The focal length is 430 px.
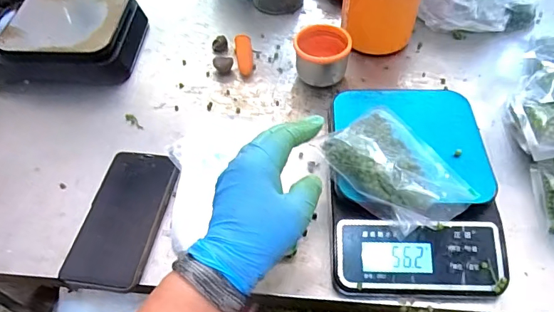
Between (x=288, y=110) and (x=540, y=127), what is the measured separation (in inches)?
10.92

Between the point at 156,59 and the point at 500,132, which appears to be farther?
the point at 156,59

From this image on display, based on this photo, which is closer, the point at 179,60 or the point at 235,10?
the point at 179,60

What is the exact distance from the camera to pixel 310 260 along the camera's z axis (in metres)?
0.41

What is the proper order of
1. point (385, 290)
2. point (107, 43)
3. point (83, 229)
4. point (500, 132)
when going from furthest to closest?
1. point (107, 43)
2. point (500, 132)
3. point (83, 229)
4. point (385, 290)

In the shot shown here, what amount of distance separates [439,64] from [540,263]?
28.9 centimetres

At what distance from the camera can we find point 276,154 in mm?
325

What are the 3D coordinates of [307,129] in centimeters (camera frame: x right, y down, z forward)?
(2.6, -2.3, 36.5)

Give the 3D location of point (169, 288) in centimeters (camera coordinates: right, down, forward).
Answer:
(-7.2, 9.0, 29.0)

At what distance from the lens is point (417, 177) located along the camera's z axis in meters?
0.37

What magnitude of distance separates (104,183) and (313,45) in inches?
11.56

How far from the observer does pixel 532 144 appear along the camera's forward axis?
0.45 metres

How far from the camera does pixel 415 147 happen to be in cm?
40.7

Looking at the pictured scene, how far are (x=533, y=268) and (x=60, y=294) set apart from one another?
57.3 cm

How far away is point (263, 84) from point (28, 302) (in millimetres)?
434

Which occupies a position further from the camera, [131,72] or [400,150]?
[131,72]

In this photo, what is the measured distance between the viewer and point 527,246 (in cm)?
40.6

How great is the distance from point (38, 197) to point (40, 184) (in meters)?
0.02

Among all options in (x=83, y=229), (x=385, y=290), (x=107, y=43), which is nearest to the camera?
(x=385, y=290)

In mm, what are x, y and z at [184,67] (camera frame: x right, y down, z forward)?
(-126, -121, 584)

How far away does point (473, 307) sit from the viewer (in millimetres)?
376

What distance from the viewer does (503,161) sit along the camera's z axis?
47.1 cm

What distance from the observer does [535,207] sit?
1.399ft
